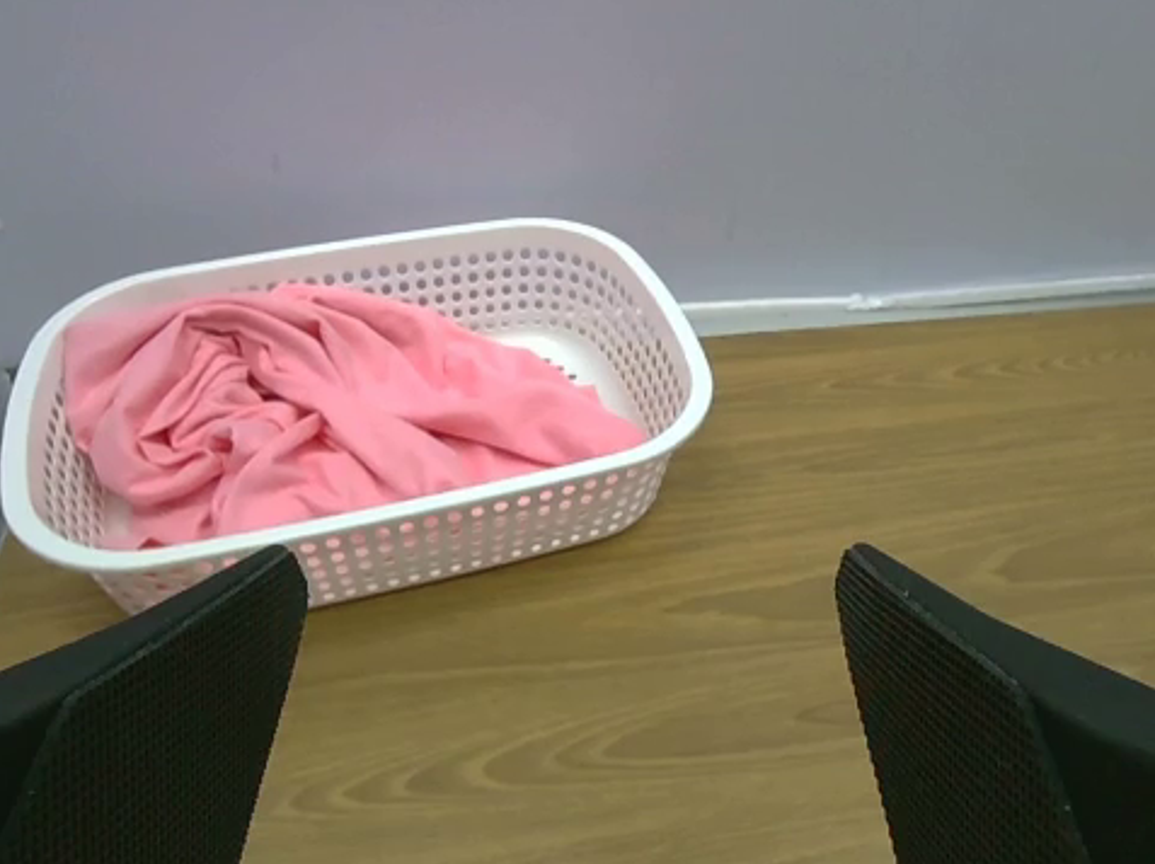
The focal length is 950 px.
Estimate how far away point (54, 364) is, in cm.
51.1
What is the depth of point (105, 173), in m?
0.583
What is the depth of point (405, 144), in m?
0.602
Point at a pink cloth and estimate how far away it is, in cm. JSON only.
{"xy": [240, 412], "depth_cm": 53.1}
